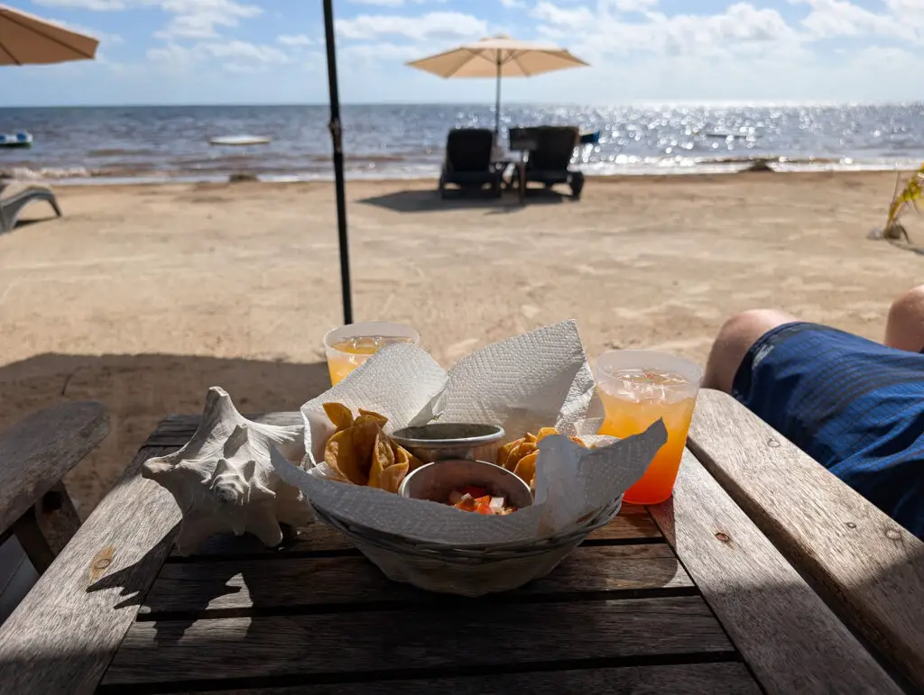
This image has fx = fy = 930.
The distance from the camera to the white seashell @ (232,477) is 64.8 cm.
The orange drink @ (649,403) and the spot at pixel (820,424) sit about 36.4 cm from each other.
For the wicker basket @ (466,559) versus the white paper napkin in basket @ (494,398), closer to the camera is the wicker basket.
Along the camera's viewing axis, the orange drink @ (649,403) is 76.5 cm out.
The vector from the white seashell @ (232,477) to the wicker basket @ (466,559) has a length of 18.2 cm.
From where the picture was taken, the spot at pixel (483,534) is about 57.2 cm away.
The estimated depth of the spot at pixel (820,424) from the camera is 103.1 cm.
